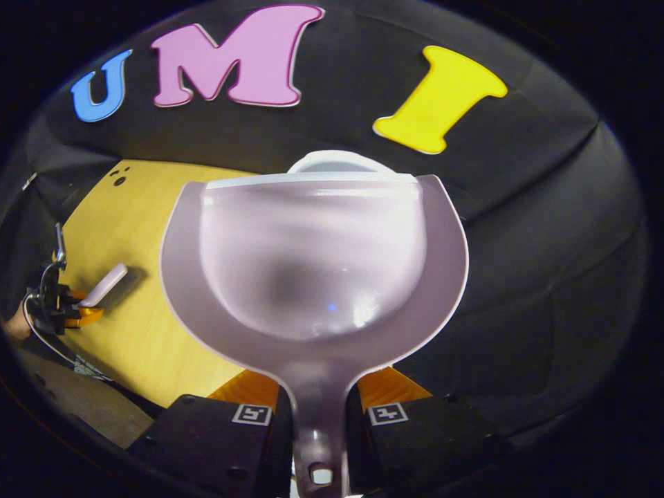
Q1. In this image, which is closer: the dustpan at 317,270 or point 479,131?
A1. That would be the dustpan at 317,270.

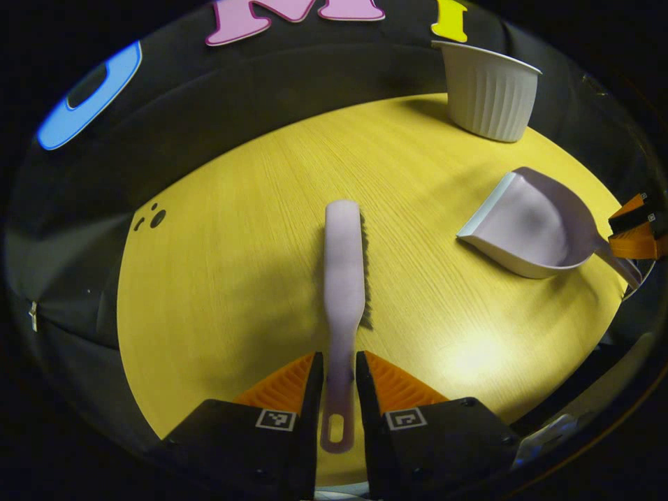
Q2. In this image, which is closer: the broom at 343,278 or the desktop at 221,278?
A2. That would be the broom.

